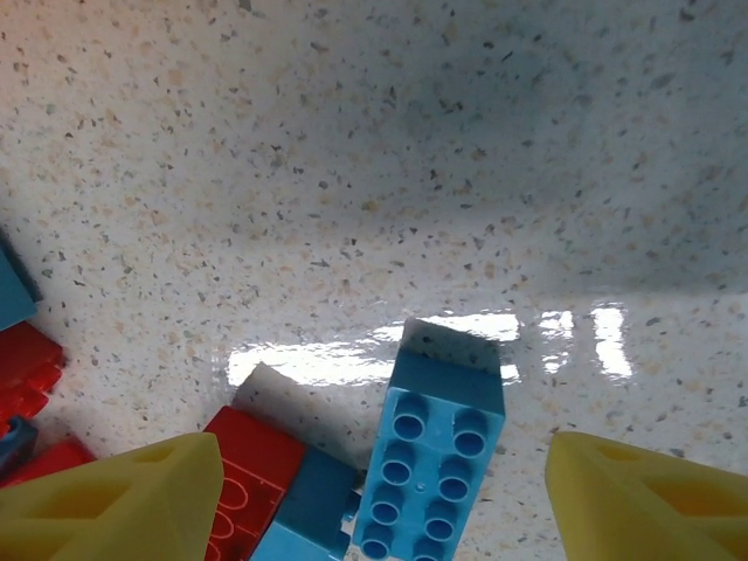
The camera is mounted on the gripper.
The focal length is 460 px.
Question: What lateral correction lines the TCP up with the red brick located at column 251, row 469?
A. 4 centimeters left
B. 4 centimeters right
Answer: A

Question: Determine the axial distance between the fingertips and the red brick located at column 251, row 469.
A. 3 centimeters
B. 5 centimeters
C. 2 centimeters
D. 1 centimeter
Answer: A

Question: how far from the light blue brick located at column 433, row 462 are the gripper tips right now
A. 3 centimeters
B. 6 centimeters
C. 4 centimeters
Answer: C

Question: How much do I need to move up or down, in my own frame, to center the gripper on the red brick located at column 251, row 469?
A. 4 centimeters up
B. 4 centimeters down
Answer: B

